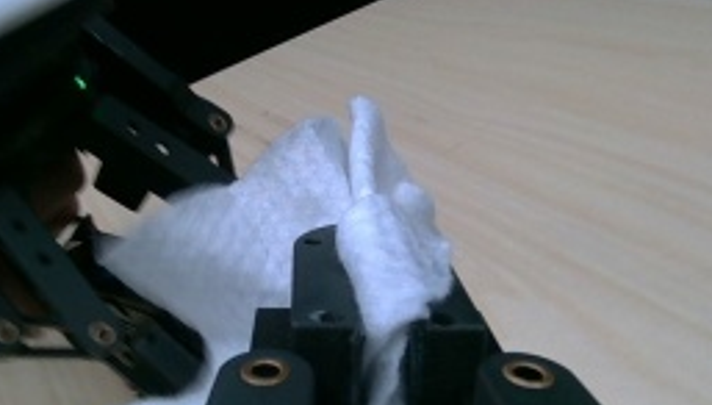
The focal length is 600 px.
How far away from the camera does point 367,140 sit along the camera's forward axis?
4.35 inches

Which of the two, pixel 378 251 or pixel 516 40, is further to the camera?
pixel 516 40

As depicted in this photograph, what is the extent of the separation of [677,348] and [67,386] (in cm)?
24.8

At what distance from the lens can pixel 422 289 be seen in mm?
84

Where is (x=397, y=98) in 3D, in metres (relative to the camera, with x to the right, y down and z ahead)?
(0.028, -0.073, 0.436)

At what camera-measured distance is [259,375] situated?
67 millimetres

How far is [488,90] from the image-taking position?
421mm

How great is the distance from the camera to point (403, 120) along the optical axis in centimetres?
40.5

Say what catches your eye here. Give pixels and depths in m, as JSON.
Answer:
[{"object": "crumpled white wipe", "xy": [270, 217], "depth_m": 0.122}]

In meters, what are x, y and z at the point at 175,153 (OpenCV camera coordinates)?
(-0.051, -0.014, 0.168)

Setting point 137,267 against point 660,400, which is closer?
point 137,267

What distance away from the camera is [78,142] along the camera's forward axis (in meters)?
0.169

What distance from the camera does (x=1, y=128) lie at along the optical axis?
0.475 ft

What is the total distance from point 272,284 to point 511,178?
24.0 centimetres

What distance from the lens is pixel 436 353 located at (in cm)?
7.5

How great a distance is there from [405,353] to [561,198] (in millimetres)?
249

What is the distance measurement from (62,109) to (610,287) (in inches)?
8.53

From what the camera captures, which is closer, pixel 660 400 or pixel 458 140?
pixel 660 400
